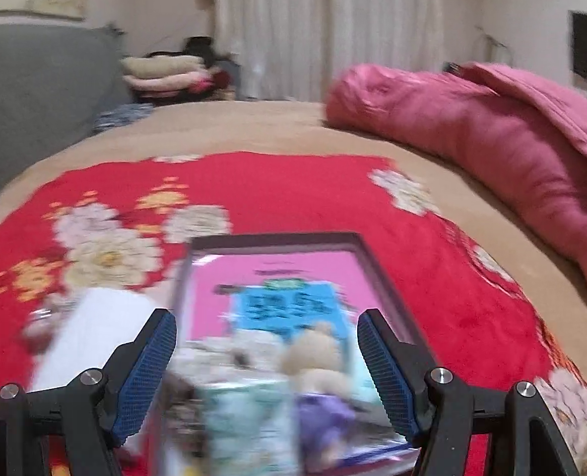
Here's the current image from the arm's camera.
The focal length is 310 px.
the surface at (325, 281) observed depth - 14.5 inches
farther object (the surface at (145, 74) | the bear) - The surface at (145, 74)
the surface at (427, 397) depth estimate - 2.8 inches
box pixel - (275, 239)
